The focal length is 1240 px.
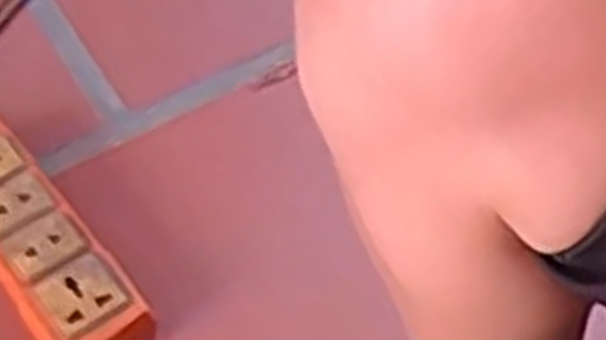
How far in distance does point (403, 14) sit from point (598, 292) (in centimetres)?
10.0

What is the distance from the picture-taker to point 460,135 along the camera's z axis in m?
0.297

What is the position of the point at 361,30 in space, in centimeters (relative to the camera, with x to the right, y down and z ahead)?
(1.4, -3.3, 29.6)

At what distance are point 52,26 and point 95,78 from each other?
0.208 feet

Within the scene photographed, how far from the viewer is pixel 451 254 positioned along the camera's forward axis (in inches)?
13.35

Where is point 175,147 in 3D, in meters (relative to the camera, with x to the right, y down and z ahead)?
(-0.085, -0.015, 0.823)

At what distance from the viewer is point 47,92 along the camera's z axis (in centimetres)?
84.6

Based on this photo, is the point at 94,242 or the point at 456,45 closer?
the point at 456,45

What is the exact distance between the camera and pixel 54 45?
2.866ft

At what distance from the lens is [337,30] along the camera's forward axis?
0.307m

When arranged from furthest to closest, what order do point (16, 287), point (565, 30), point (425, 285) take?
point (16, 287) > point (425, 285) > point (565, 30)

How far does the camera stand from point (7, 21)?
0.889 m

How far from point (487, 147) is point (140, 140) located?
55.0 centimetres

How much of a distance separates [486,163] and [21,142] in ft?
1.822

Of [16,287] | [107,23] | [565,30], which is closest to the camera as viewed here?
[565,30]

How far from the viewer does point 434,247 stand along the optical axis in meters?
0.340

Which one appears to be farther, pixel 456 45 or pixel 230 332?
pixel 230 332

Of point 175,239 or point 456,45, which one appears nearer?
point 456,45

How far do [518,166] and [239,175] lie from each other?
515 mm

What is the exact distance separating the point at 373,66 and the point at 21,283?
0.457 m

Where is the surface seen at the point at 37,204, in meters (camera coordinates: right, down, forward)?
(-0.162, 0.021, 0.743)

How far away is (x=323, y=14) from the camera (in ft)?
1.026

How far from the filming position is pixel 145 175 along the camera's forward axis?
0.812 meters
